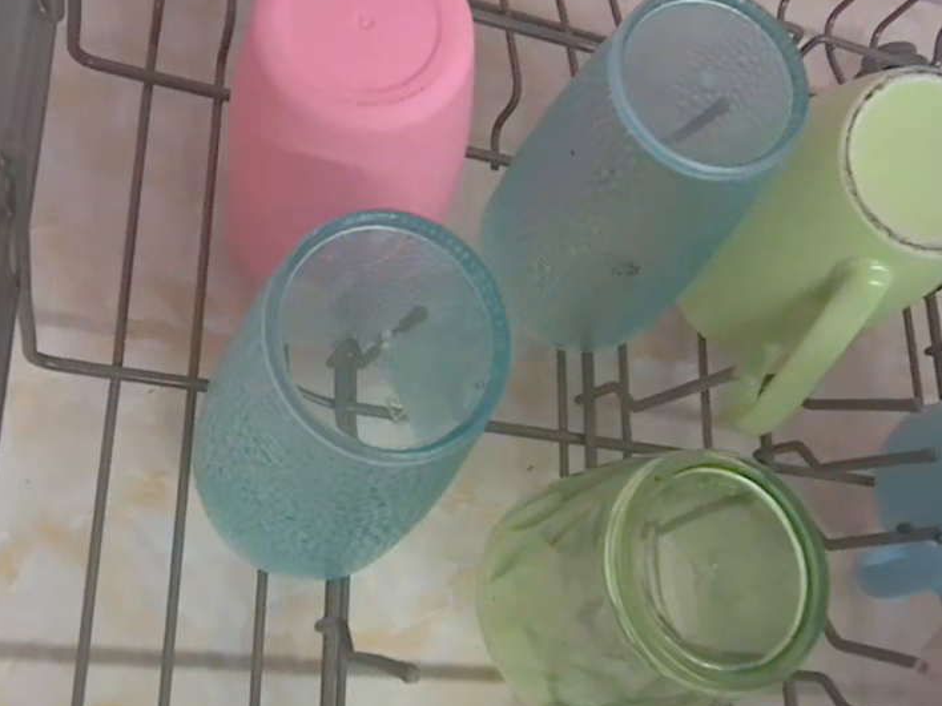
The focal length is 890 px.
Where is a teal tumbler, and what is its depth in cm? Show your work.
Location: (365, 367)
Edges: (239, 328), (460, 464)
Span in the image = √((460 − 239)² + (464 − 328)²) = 259 px
True span ≈ 5.7 cm
Distance = focal length × true span ÷ span in the image = 890 × 5.7 ÷ 259 = 19.6 cm
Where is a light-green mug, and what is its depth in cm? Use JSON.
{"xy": [888, 196], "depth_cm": 27.5}
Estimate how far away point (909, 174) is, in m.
0.28
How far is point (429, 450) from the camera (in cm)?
19.6
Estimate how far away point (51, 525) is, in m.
0.31
